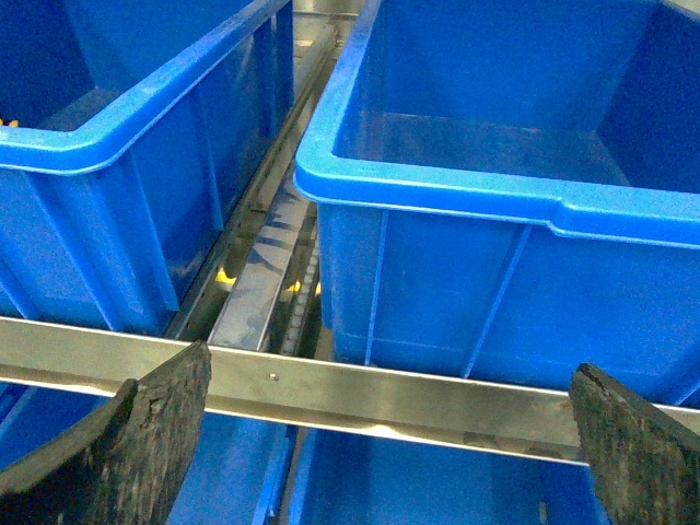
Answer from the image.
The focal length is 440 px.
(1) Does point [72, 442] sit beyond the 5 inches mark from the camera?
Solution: No
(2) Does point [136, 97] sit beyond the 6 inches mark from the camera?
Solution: Yes
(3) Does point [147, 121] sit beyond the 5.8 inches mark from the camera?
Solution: Yes
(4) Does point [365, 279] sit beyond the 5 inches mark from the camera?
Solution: Yes
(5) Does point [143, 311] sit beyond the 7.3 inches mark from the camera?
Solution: Yes
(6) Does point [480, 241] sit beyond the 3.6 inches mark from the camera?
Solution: Yes
